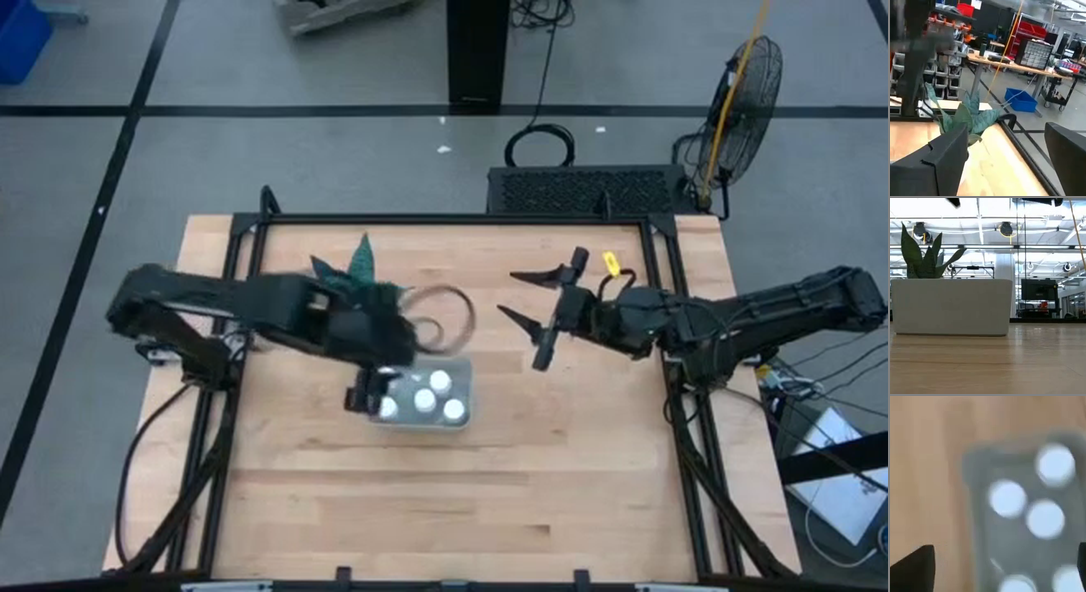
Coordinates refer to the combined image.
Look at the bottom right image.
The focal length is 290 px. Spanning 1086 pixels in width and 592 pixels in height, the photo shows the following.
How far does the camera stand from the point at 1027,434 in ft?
1.224

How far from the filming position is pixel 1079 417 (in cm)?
36.3

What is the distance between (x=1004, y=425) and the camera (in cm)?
38.1

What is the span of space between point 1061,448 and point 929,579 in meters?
0.229

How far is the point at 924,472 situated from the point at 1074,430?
0.670ft

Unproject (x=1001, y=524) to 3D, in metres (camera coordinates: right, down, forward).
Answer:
(0.016, 0.039, 0.363)

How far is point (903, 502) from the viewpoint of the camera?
0.394 meters

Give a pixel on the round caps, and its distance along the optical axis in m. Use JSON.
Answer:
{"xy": [1045, 518], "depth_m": 0.288}

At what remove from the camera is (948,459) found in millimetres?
390

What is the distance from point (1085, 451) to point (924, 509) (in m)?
0.216

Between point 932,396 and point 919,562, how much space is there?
0.363 meters

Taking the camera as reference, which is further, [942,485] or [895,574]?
[942,485]

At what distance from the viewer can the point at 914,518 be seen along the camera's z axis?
15.28 inches

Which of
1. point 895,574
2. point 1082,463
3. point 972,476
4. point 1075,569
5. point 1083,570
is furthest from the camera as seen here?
point 972,476

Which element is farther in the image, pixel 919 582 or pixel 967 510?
pixel 967 510

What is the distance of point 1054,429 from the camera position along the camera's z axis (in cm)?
36.7

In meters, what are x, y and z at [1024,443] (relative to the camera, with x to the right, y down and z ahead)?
(0.046, -0.065, 0.372)

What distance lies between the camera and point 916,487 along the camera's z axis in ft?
1.292
